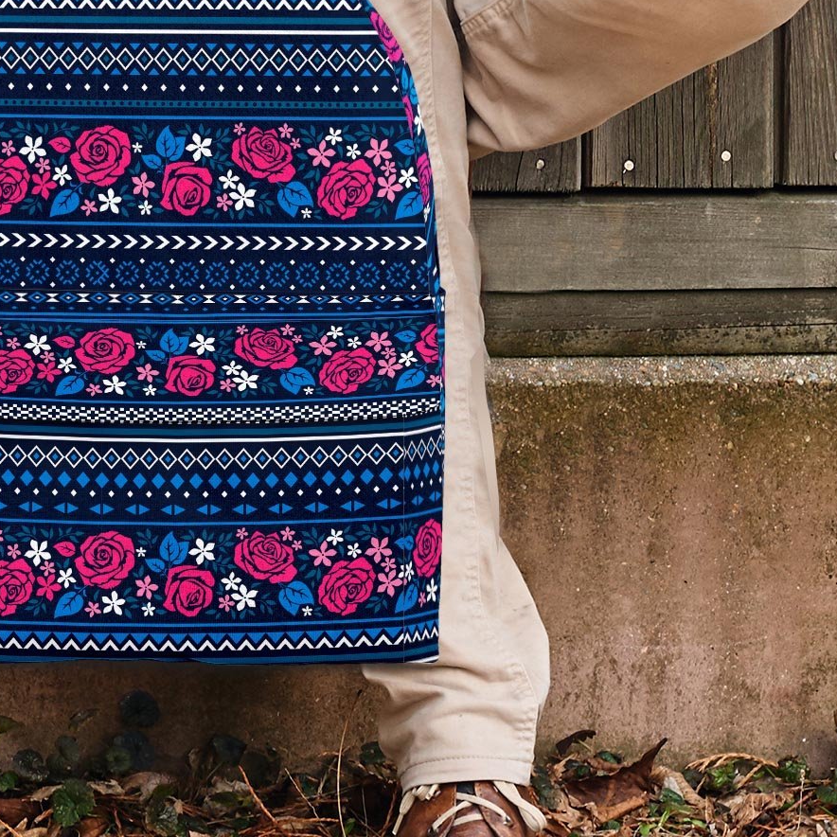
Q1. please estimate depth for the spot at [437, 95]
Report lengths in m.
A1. 1.224 m

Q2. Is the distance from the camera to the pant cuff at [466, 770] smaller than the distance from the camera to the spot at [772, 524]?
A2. yep

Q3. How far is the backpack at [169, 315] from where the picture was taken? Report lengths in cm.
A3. 114.8 cm

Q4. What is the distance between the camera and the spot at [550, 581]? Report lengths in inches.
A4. 58.7 in

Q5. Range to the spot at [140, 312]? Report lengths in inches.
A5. 45.2 in

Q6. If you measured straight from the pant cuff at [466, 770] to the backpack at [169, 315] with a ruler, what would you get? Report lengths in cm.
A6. 35.8 cm

